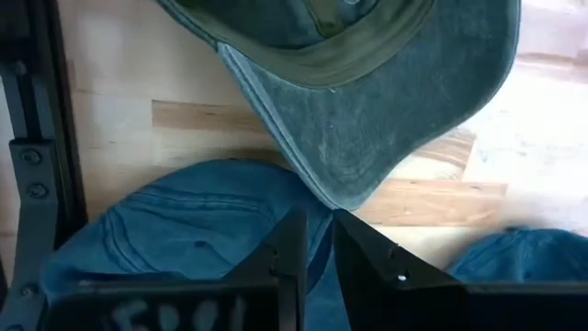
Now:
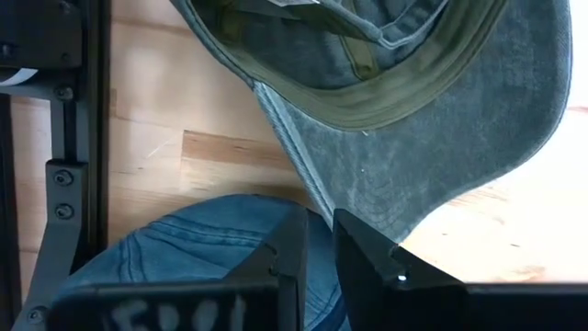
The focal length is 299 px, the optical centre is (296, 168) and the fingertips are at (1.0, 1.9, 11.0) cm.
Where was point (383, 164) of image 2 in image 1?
[351, 119]
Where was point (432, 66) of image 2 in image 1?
[393, 19]
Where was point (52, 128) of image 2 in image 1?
[9, 105]
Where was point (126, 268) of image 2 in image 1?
[110, 239]
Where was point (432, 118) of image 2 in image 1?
[395, 71]
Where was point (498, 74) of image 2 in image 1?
[454, 24]
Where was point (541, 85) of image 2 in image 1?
[493, 34]
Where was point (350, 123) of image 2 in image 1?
[317, 80]
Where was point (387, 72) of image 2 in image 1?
[350, 28]
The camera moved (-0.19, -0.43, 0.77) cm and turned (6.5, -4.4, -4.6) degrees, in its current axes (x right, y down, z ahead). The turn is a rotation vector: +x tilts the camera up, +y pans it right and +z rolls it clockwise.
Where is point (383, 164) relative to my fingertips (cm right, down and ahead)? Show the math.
In image 1: (351, 119)
Lens distortion: small
Without the rotation = (351, 119) rotated by (-6.5, 4.4, 4.6) degrees = (377, 158)
Disparity in x = 377 − 383 = -6 px, too small to triangulate
Depth ≈ 19.3 cm
Right of the camera = (x − centre x) × depth / focal length = (383 − 296) × 19.3 / 299 = 5.6 cm
Down from the camera = (y − centre y) × depth / focal length = (164 − 168) × 19.3 / 299 = -0.3 cm
Offset = (right, down, depth) − fingertips = (5.6, -0.3, 19.3) − (1.0, 1.9, 11.0) = (4.6, -2.2, 8.3) cm
Between the fingers? no
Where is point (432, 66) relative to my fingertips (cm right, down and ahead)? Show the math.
In image 1: (393, 19)
Lens distortion: small
Without the rotation = (393, 19) rotated by (-6.5, 4.4, 4.6) degrees = (424, 64)
Disparity in x = 424 − 432 = -8 px, too small to triangulate
Depth ≈ 18.7 cm
Right of the camera = (x − centre x) × depth / focal length = (432 − 296) × 18.7 / 299 = 8.5 cm
Down from the camera = (y − centre y) × depth / focal length = (66 − 168) × 18.7 / 299 = -6.4 cm
Offset = (right, down, depth) − fingertips = (8.5, -6.4, 18.7) − (1.0, 1.9, 11.0) = (7.5, -8.3, 7.7) cm
Between the fingers? no
